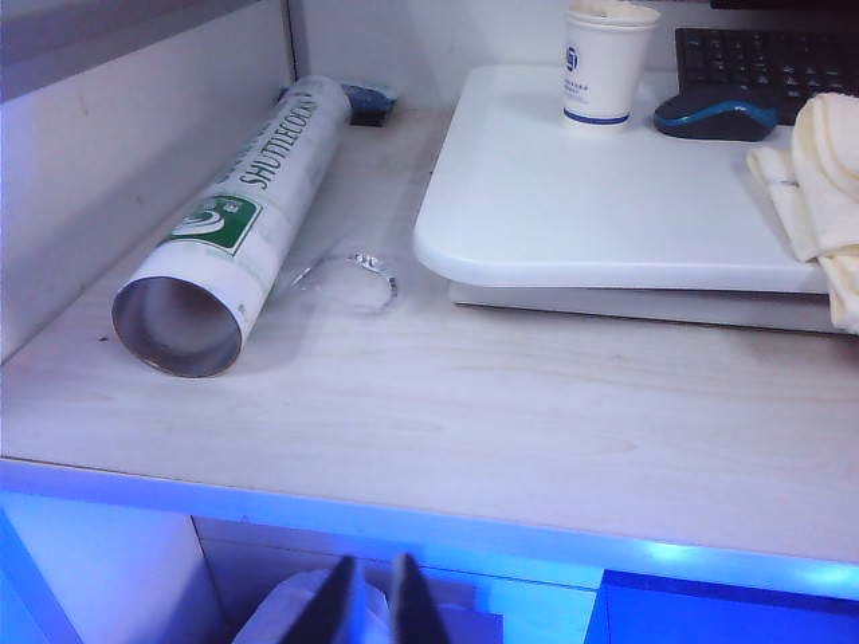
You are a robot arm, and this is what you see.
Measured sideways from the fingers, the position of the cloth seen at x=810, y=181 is 22.9 cm to the right.
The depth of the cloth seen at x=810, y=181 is 37.0 cm.
